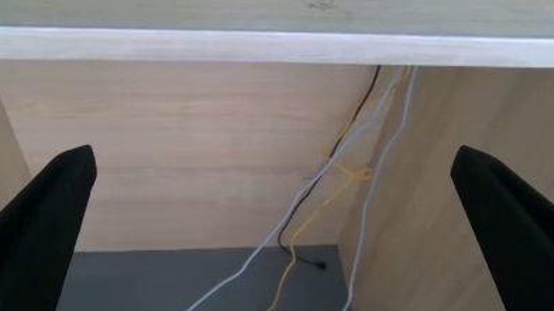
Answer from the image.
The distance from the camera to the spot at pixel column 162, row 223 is 112cm.
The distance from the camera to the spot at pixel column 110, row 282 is 111cm.
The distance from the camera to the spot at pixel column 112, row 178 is 99cm.
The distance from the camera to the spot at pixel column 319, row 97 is 91cm.
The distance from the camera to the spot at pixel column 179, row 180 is 103cm.
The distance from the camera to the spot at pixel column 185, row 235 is 116cm.
